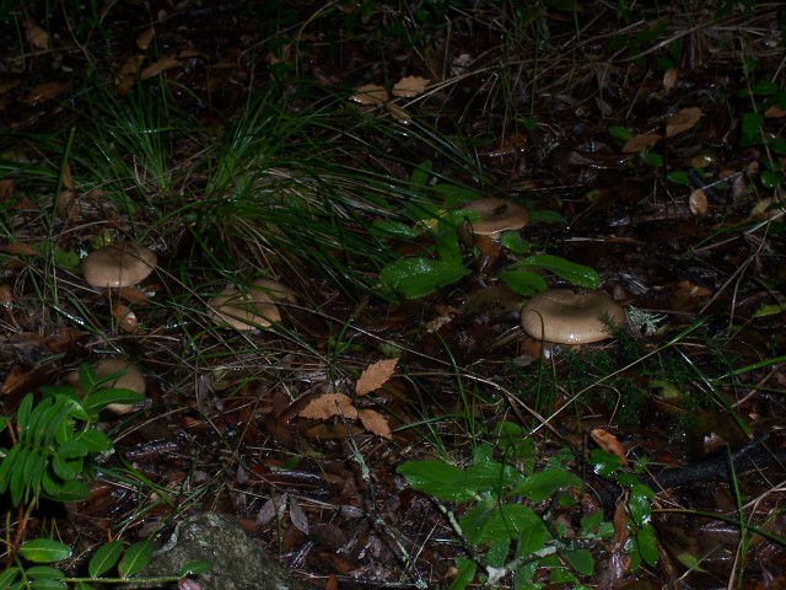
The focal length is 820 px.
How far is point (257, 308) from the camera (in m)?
3.475
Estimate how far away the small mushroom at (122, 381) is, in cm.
319.7
